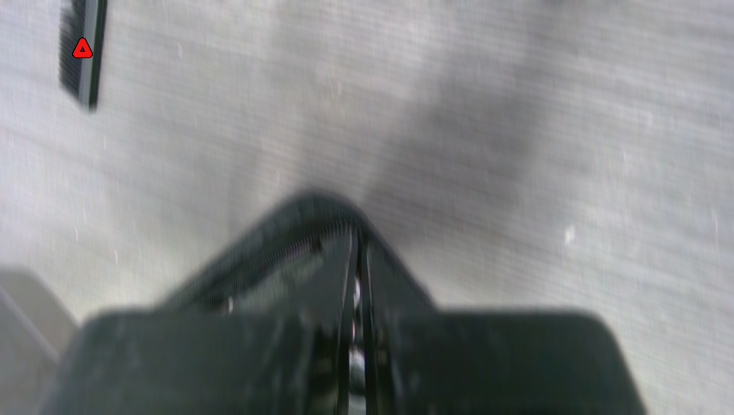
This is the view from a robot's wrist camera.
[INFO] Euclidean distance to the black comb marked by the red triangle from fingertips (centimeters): 16.0
